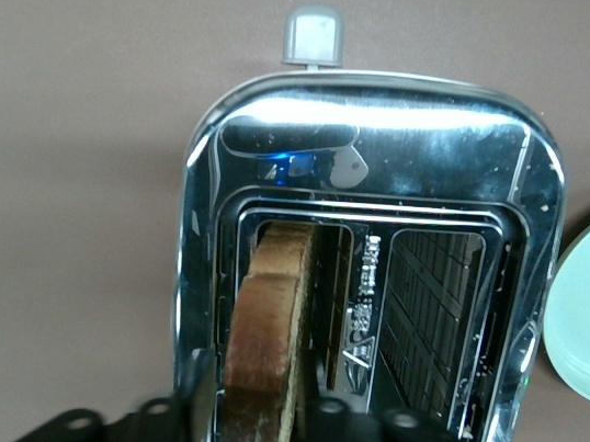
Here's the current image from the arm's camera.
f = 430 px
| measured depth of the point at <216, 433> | 17 centimetres |
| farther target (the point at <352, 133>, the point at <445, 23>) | The point at <445, 23> |
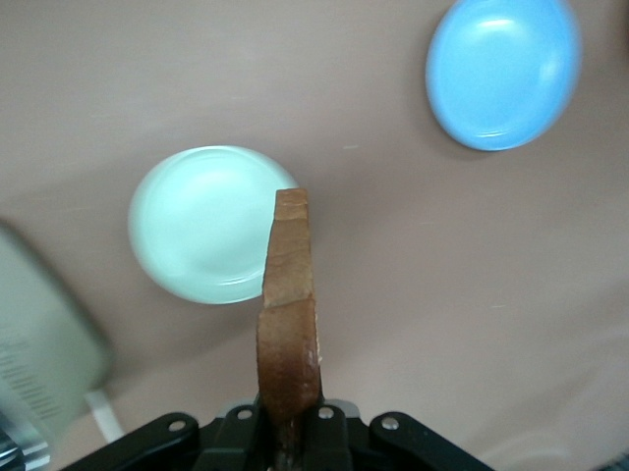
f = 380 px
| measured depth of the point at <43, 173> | 44 centimetres |
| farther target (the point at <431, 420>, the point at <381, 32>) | The point at <431, 420> |
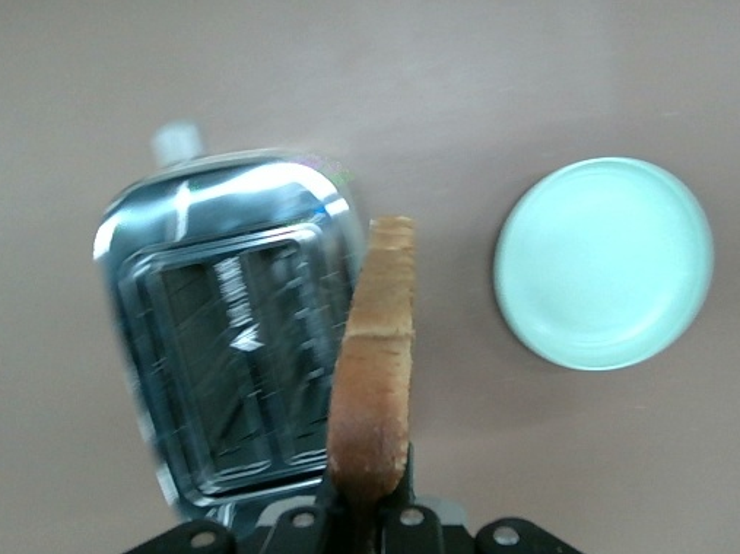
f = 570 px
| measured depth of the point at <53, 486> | 56 centimetres |
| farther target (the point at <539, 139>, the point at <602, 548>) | The point at <602, 548> |
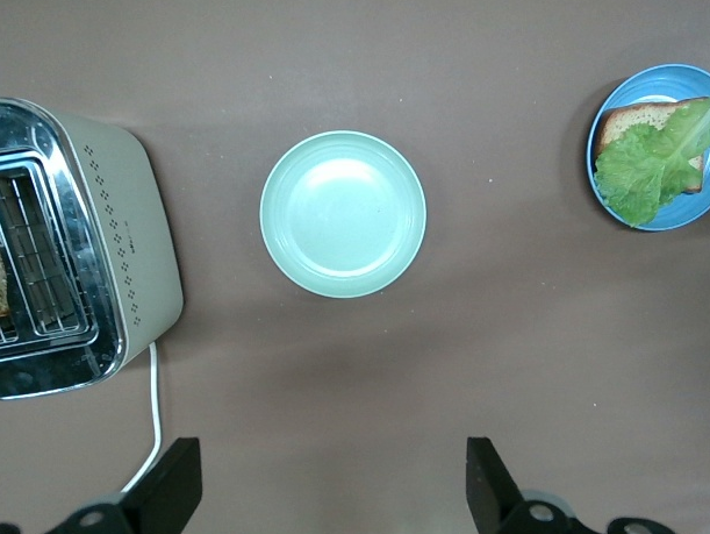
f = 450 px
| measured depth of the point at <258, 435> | 61 centimetres |
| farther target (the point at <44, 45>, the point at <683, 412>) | The point at <683, 412> |
